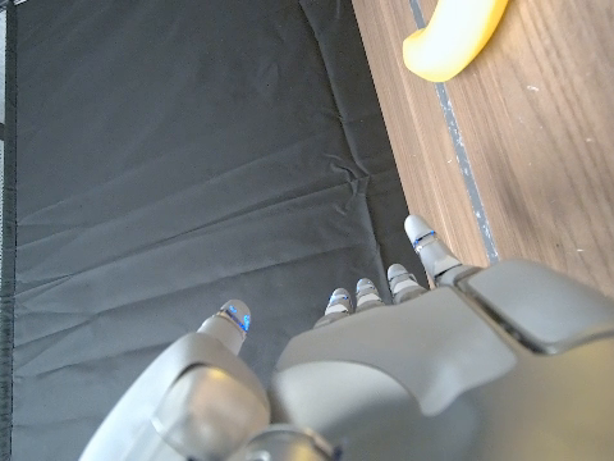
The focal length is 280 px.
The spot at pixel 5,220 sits 66.1 cm from the camera.
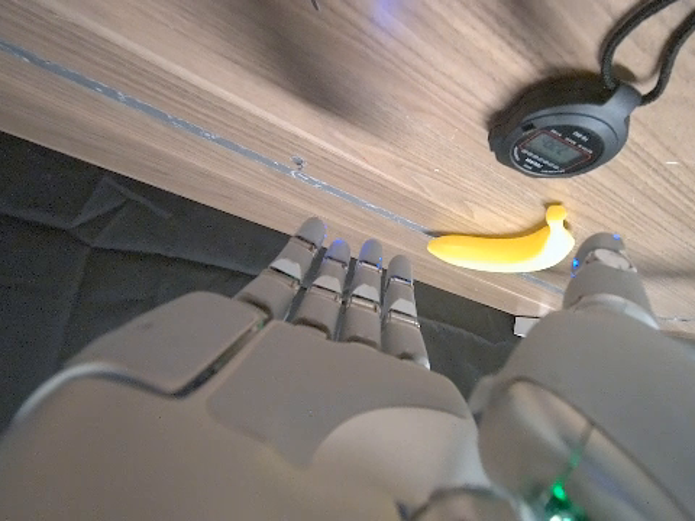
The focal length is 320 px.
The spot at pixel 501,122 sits 17.3 cm from the camera.
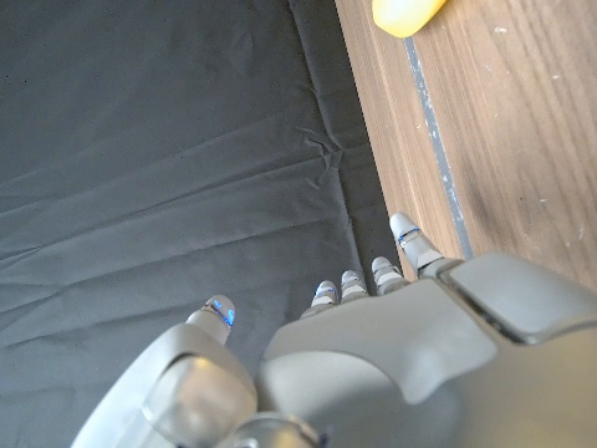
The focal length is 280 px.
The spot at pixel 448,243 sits 25.7 cm from the camera.
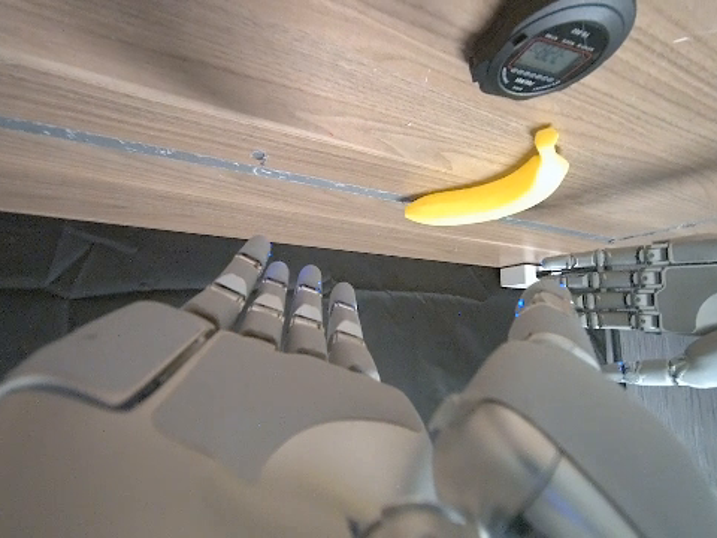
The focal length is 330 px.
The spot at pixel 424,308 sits 70.7 cm from the camera.
